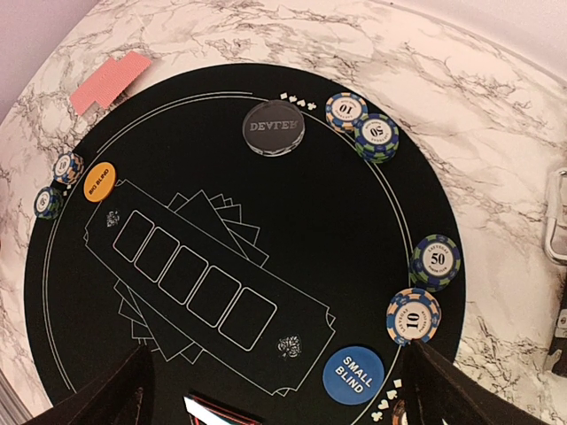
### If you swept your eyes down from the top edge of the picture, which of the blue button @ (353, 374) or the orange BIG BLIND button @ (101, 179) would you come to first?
the orange BIG BLIND button

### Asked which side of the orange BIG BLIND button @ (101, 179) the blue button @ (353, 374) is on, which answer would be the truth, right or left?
right

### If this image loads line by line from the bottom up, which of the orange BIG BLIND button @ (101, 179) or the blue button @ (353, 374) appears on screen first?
the blue button

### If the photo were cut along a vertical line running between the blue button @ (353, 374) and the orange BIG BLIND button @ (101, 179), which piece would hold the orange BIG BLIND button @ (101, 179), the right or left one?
left

